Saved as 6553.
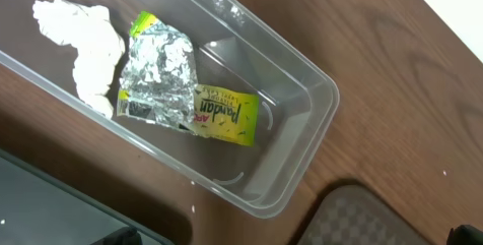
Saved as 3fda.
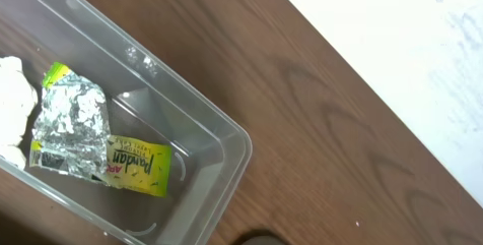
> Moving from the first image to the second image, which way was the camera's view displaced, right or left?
right
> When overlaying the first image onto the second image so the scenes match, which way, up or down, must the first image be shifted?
down
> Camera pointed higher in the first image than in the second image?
no
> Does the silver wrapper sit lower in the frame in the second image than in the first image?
yes
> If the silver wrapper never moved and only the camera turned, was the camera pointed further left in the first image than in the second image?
yes
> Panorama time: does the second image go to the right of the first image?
yes
